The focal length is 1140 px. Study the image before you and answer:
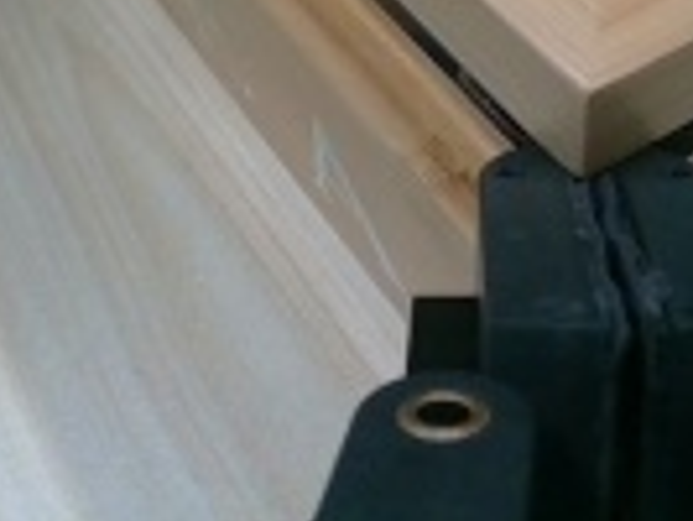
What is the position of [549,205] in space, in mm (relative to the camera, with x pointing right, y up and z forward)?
(17, 4, 91)

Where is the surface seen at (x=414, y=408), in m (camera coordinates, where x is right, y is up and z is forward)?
(0.004, -0.009, 0.071)

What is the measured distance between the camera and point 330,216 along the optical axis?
0.719ft

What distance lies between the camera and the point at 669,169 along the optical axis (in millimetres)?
92

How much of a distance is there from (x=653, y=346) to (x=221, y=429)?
0.144m

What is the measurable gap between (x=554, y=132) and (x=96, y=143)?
0.173 metres

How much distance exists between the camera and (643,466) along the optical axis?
0.076 m

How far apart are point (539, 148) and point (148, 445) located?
127mm

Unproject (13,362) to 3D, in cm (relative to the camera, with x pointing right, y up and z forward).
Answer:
(-6.2, -1.9, 22.6)

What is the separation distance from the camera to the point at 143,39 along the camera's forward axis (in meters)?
0.265

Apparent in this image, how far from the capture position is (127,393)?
21.7 cm

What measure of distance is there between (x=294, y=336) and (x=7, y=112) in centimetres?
9.3

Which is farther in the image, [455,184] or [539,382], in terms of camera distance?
[455,184]

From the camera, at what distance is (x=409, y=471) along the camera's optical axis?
6.6cm

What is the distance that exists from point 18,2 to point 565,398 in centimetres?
23.5

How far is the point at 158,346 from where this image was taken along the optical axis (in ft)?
0.723

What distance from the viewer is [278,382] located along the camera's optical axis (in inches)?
8.31

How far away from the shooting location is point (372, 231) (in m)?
0.187
